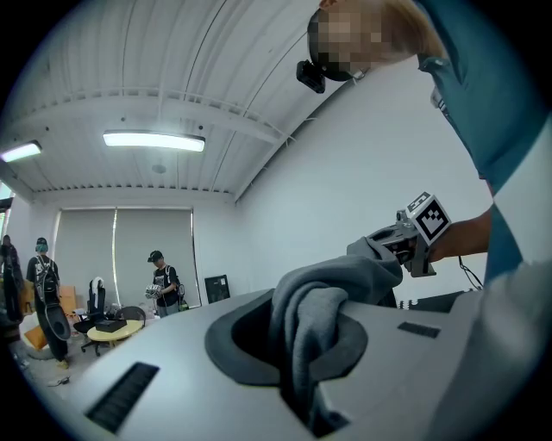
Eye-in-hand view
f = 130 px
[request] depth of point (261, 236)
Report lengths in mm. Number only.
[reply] 2305
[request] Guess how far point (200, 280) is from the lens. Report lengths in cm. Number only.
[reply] 216.1
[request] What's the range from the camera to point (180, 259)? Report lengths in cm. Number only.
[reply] 216.6
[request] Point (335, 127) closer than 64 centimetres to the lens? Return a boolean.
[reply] False
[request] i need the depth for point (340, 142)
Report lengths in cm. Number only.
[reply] 111.6
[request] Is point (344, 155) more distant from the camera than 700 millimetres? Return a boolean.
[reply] True
